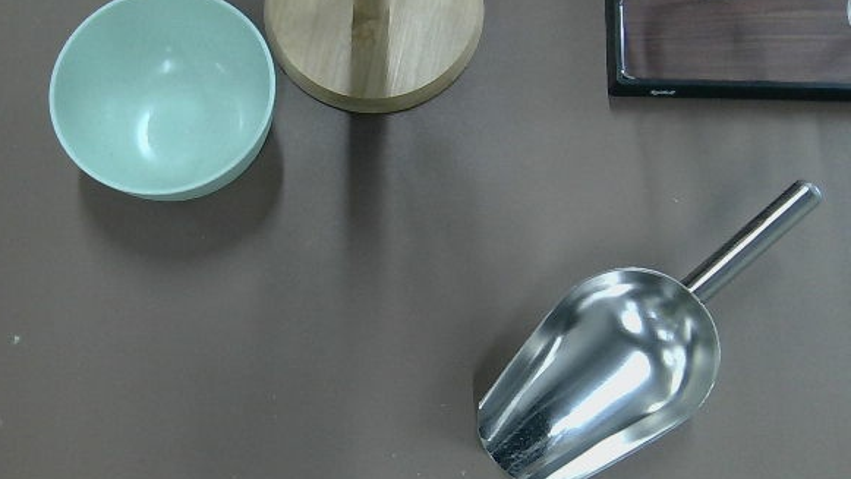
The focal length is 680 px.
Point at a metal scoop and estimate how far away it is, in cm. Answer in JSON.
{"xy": [618, 365], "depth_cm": 40.4}
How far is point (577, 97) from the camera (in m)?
0.463
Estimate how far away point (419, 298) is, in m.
0.438
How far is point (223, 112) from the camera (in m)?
0.454
